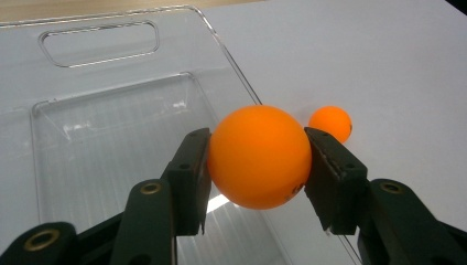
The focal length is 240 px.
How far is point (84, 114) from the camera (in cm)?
21.7
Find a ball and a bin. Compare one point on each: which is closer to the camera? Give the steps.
Ball: pixel (259, 156), depth ≈ 6.9 cm
Bin: pixel (110, 94), depth ≈ 23.3 cm
Depths: 6.9 < 23.3
Closer to the camera: ball
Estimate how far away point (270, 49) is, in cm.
31.0
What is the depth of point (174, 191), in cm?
7.2
